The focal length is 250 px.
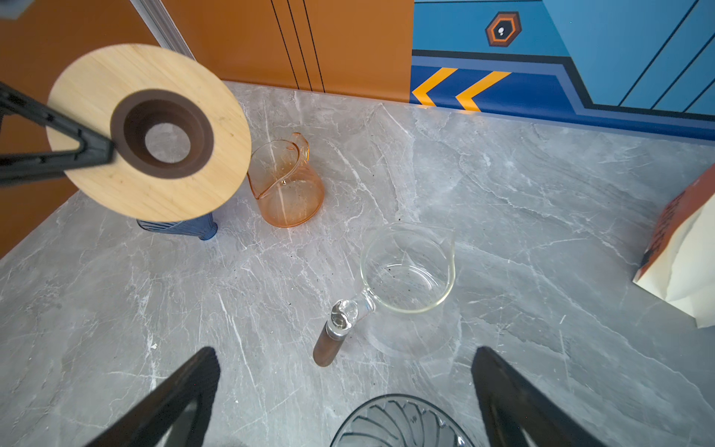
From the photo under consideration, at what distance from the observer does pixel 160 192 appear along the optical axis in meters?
0.183

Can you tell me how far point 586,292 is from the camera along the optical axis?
271 millimetres

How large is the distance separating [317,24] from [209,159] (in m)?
0.418

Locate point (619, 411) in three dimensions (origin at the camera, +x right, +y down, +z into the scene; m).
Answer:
(0.237, 0.160, 0.220)

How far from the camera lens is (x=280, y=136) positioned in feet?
1.634

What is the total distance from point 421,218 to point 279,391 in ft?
0.855

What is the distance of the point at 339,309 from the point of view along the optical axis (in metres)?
0.195

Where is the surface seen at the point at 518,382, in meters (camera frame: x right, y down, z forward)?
(0.051, 0.046, 0.075)

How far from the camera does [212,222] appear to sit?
1.260ft

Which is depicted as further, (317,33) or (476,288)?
(317,33)

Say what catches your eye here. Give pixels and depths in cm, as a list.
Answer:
- wooden handle (329,347): 21.6 cm

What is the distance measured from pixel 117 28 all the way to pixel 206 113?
2.031 feet

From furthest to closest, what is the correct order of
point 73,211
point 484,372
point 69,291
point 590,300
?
1. point 73,211
2. point 69,291
3. point 590,300
4. point 484,372

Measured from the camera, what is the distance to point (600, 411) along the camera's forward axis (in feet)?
0.726

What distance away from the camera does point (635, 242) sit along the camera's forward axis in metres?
0.290

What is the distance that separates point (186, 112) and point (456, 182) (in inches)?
13.36

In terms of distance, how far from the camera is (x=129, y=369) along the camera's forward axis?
305 millimetres

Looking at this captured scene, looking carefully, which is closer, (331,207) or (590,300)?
(590,300)
